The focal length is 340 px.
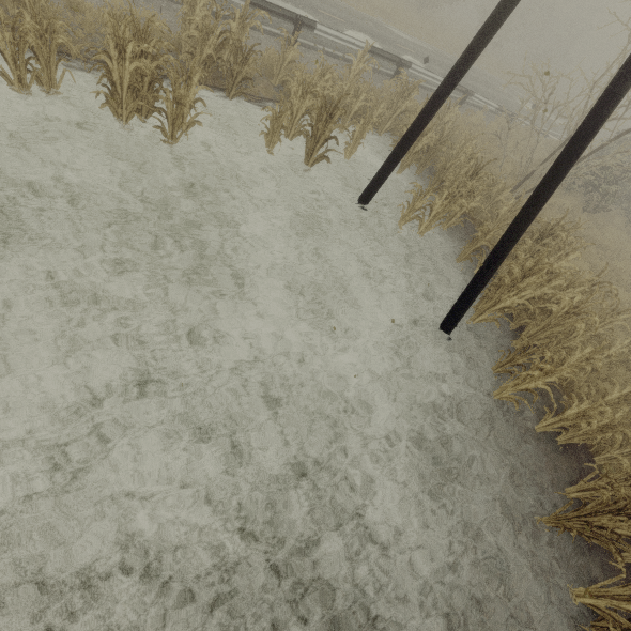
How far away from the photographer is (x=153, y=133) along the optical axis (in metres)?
7.03

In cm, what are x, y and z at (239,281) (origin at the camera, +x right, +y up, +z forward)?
(-129, 57, 582)

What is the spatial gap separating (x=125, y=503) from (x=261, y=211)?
5417mm

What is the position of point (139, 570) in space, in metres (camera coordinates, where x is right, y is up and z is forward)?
(-1.72, -2.49, 3.39)

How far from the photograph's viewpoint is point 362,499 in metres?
4.60

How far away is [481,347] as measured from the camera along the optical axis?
24.3 ft

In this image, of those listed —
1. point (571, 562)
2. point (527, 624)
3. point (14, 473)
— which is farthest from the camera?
point (571, 562)

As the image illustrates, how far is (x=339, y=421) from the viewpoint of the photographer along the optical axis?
16.8 ft

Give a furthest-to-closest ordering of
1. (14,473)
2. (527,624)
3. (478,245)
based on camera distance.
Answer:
(478,245), (527,624), (14,473)

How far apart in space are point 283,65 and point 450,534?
10984 millimetres

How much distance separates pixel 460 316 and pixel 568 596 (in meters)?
4.52

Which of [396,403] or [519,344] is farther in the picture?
[519,344]

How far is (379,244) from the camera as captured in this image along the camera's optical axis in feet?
26.4

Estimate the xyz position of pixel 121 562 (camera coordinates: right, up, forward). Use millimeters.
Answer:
(-1886, -2398, 3373)

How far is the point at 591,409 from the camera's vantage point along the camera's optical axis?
5.86 metres

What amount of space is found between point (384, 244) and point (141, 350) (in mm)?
5732

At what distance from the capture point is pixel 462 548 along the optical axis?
4.78 m

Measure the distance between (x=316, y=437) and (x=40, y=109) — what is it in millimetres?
7437

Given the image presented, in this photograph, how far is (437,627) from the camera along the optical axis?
4.11 m

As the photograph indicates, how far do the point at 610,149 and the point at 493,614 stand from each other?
81.0 ft

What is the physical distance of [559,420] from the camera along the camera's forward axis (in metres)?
6.23

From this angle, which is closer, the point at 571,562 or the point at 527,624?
the point at 527,624

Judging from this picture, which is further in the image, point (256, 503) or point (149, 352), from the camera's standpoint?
point (149, 352)
